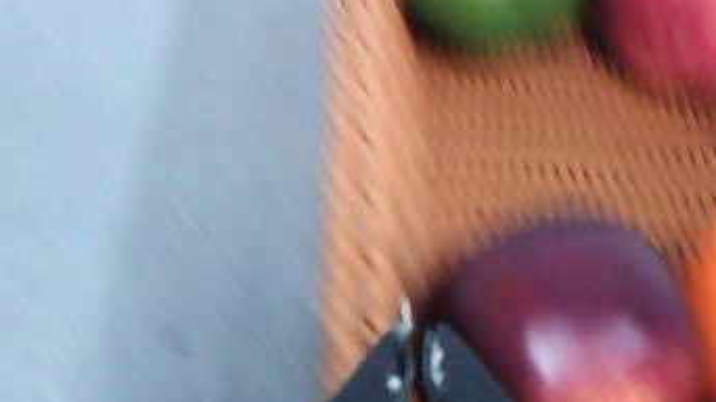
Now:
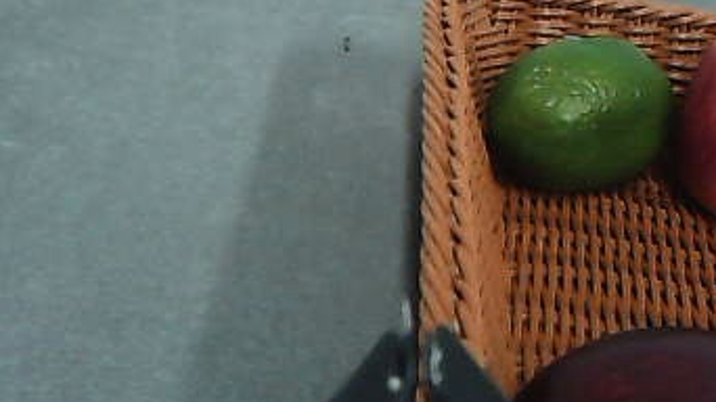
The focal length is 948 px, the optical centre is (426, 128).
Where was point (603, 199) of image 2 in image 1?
[524, 69]
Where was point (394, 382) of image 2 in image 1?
on the gripper
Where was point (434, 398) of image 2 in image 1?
on the gripper
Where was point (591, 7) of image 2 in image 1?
out of view
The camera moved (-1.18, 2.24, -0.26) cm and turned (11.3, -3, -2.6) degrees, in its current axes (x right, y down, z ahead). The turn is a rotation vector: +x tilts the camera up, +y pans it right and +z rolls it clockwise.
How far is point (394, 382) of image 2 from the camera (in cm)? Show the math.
Same point in image 1: it moves with the camera, so can't triangulate
Estimated depth ≈ 10.8 cm
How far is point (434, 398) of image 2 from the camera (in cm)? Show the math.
Same point in image 1: it moves with the camera, so can't triangulate
Estimated depth ≈ 10.5 cm
